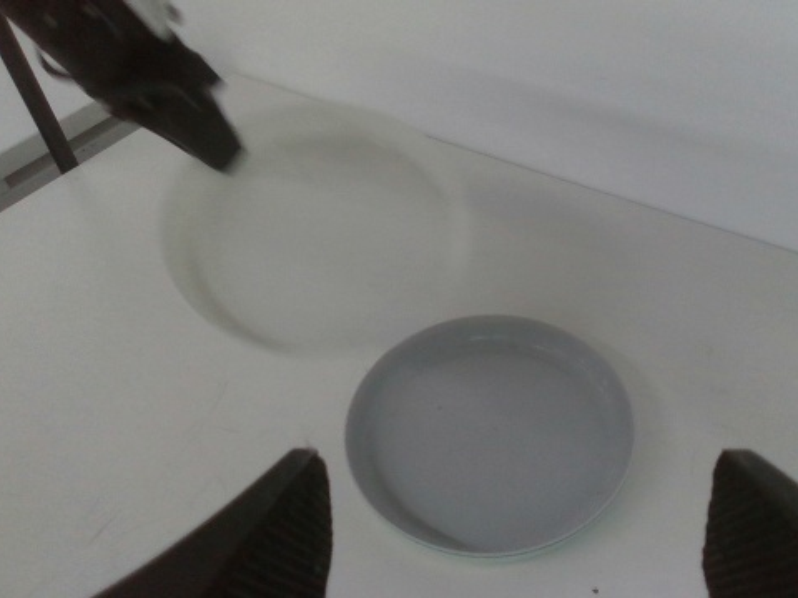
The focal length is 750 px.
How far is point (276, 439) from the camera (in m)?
0.519
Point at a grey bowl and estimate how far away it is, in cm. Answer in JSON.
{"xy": [491, 434], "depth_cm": 51.0}
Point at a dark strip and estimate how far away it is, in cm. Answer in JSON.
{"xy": [19, 166], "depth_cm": 81.0}
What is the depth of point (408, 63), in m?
0.738
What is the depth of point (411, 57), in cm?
73.0
